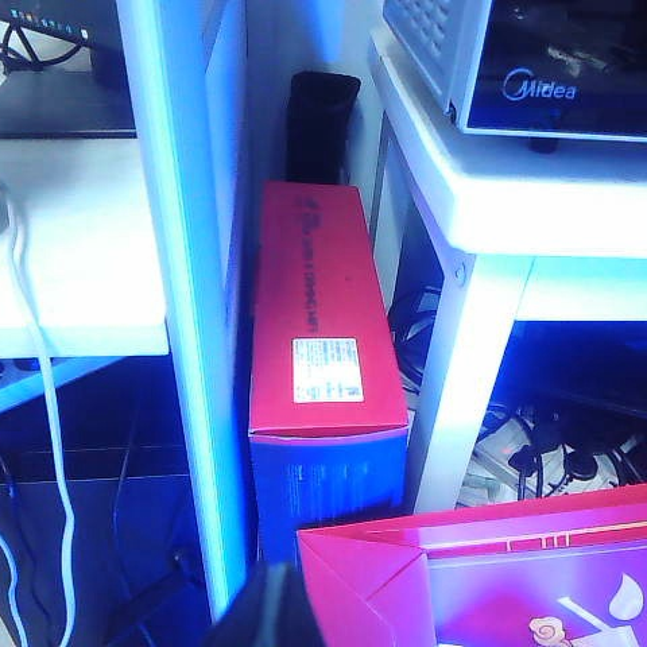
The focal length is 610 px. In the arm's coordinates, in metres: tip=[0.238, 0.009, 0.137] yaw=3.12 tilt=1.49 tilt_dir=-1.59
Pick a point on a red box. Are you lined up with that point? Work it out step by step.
Red box: pixel (324, 310)
Spot straight below the gripper: below the picture
Offset right in the picture ≈ 0.001 m
Offset up in the picture ≈ 0.386 m
Picture right, in the arm's axes = (cos(yaw), sin(yaw)) = (cos(3.12), sin(3.12)) = (-1.000, 0.022)
Picture up, in the arm's axes = (-sin(yaw), cos(yaw)) = (-0.022, -1.000)
Move = offset right × picture right + offset up × picture up = 0.001 × (-1.000, 0.022) + 0.386 × (-0.022, -1.000) = (-0.009, -0.386) m
New position = tip + move = (0.238, 0.009) + (-0.009, -0.386) = (0.229, -0.377) m
Length of the move = √((-0.009)² + (-0.386)²) = 0.386 m
Lined up (within 0.02 m)? 0.386 ≥ 0.02, so no
